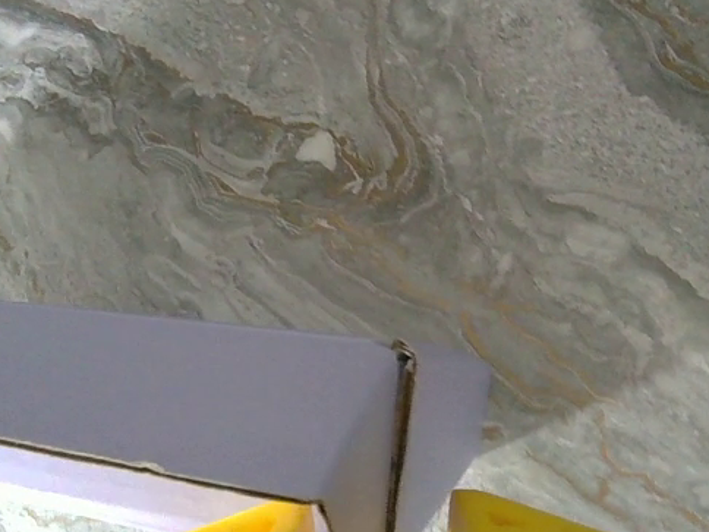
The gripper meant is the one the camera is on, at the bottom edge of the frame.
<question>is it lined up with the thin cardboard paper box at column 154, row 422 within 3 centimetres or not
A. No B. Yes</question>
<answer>A.</answer>
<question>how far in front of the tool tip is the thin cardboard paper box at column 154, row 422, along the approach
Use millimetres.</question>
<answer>17 millimetres</answer>
